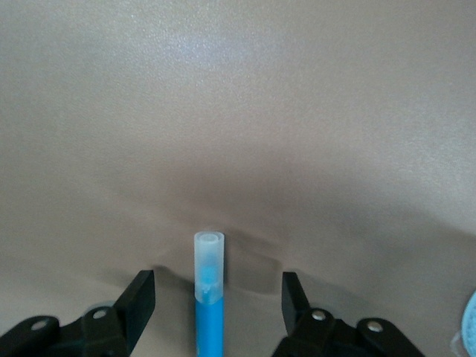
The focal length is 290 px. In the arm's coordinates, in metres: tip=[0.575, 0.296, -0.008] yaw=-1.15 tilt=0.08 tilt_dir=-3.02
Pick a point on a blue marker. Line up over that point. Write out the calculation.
Blue marker: pixel (209, 242)
Going straight down, the gripper lands at: (220, 284)
Offset right in the picture ≈ -0.004 m
Offset up in the picture ≈ 0.029 m
Picture right, in the arm's axes = (cos(yaw), sin(yaw)) = (cos(-1.15), sin(-1.15)) = (0.408, -0.913)
Picture up, in the arm's axes = (-sin(yaw), cos(yaw)) = (0.913, 0.408)
Move = offset right × picture right + offset up × picture up = -0.004 × (0.408, -0.913) + 0.029 × (0.913, 0.408) = (0.025, 0.015) m
Goal = tip + move = (0.575, 0.296) + (0.025, 0.015) = (0.600, 0.311) m
Distance to move = √(0.025² + 0.015²) = 0.029 m
Lined up to begin with (within 0.02 m)? 0.029 ≥ 0.02, so no
